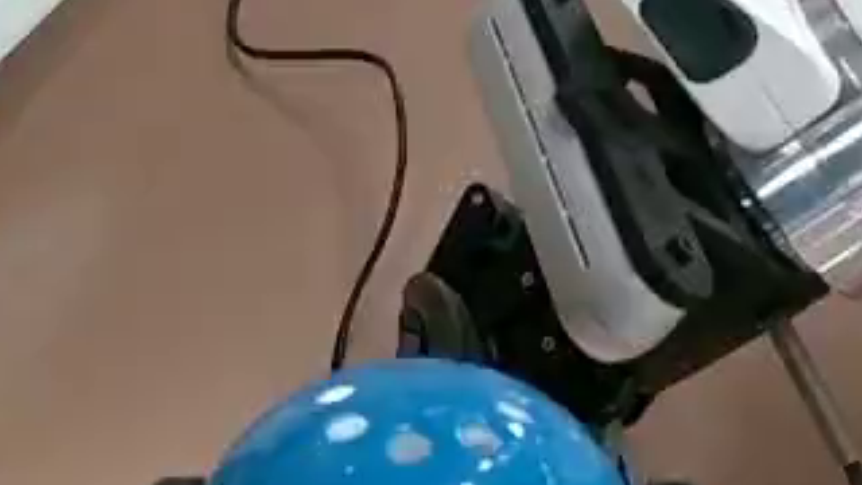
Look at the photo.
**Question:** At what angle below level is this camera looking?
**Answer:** 60 deg

